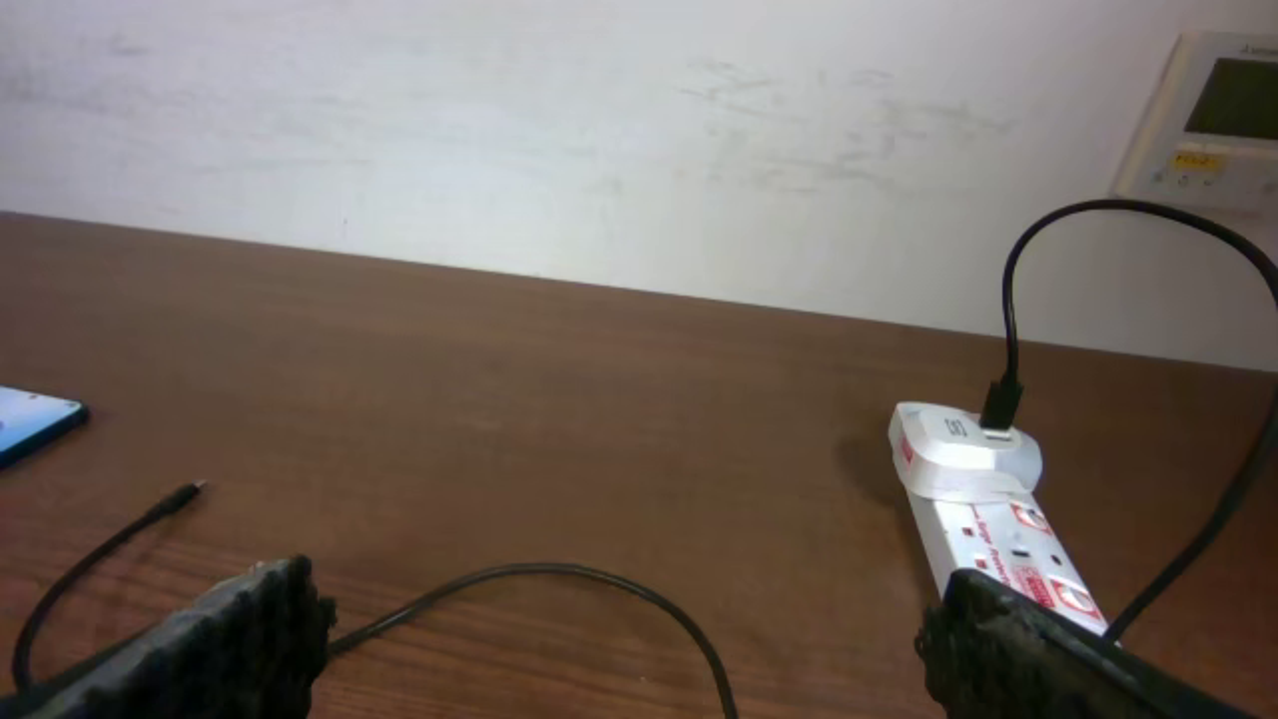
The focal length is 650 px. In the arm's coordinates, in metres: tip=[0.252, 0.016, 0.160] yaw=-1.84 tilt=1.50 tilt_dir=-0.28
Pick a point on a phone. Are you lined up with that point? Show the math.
Phone: at (36, 416)
Going straight down, the gripper lands: below the image
Offset right in the image: about -0.341 m
Offset up in the image: about 0.246 m
Image right, in the arm's axes = (cos(yaw), sin(yaw)) = (cos(-1.84), sin(-1.84)) = (-0.266, -0.964)
Image up, in the arm's axes = (-sin(yaw), cos(yaw)) = (0.964, -0.266)
Move = offset right * image right + offset up * image up = -0.341 * (-0.266, -0.964) + 0.246 * (0.964, -0.266) = (0.328, 0.263) m
Goal = tip + move = (0.252, 0.016) + (0.328, 0.263) = (0.580, 0.279) m
Length of the move = sqrt(0.328^2 + 0.263^2) = 0.420 m
Lined up (within 0.02 m)? 0.420 >= 0.02, so no
